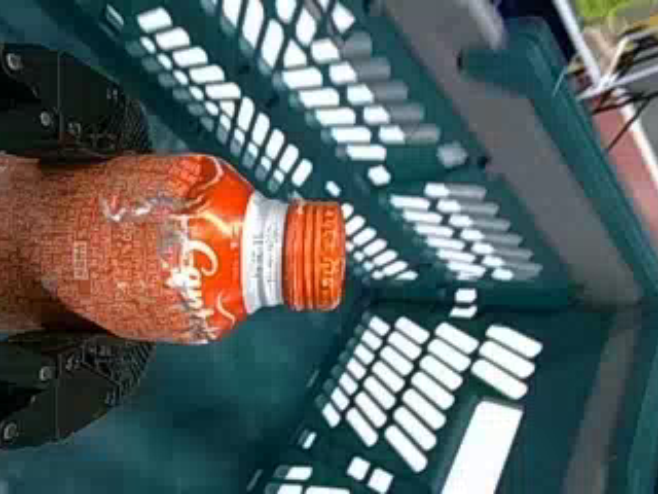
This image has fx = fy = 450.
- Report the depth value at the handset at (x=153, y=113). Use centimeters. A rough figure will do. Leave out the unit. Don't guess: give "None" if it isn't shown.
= None
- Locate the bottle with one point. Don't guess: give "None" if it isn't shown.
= (x=155, y=248)
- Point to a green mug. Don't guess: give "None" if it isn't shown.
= None
